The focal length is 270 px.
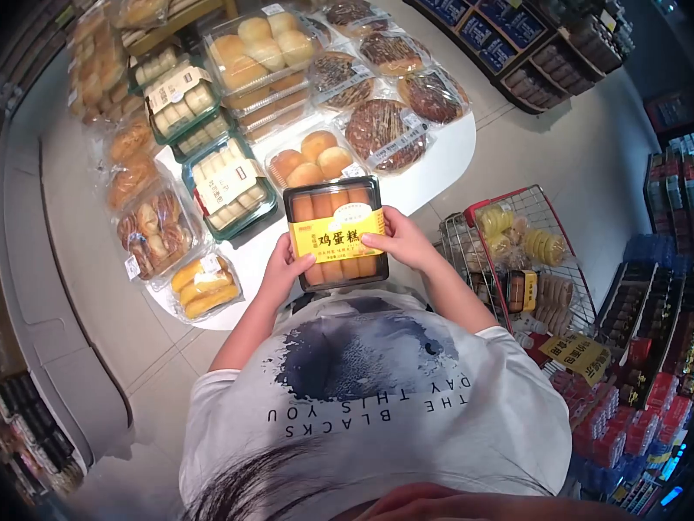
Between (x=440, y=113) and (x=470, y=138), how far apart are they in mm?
142

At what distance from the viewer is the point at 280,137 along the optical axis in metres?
0.63

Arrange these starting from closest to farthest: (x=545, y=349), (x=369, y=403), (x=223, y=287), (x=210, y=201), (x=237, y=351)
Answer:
(x=369, y=403)
(x=237, y=351)
(x=210, y=201)
(x=223, y=287)
(x=545, y=349)

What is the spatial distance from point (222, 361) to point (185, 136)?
0.47m

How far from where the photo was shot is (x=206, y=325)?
60.0cm

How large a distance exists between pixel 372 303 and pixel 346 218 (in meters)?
0.14

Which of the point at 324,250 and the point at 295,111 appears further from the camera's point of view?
the point at 295,111

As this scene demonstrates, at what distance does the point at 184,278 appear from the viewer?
0.58 meters

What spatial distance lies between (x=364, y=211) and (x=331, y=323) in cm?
15.5

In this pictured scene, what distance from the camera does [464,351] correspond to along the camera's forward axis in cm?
25.4

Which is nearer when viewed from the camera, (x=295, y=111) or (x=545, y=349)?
(x=295, y=111)

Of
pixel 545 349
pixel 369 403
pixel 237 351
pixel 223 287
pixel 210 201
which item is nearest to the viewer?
pixel 369 403

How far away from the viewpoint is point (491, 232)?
2.546 ft

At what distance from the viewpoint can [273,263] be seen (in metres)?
0.39

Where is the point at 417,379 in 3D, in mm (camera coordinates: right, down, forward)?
(64, 110, 224)

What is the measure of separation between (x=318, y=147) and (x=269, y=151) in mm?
127

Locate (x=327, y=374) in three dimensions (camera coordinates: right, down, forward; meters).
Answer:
(-0.019, 0.109, 0.239)

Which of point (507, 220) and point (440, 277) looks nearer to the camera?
point (440, 277)

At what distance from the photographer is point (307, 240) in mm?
367

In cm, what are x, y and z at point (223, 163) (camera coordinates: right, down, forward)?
(-25.9, -20.1, 48.8)

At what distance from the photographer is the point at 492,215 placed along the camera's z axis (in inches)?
30.27

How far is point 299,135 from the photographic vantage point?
632 mm

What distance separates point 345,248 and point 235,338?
0.22 metres
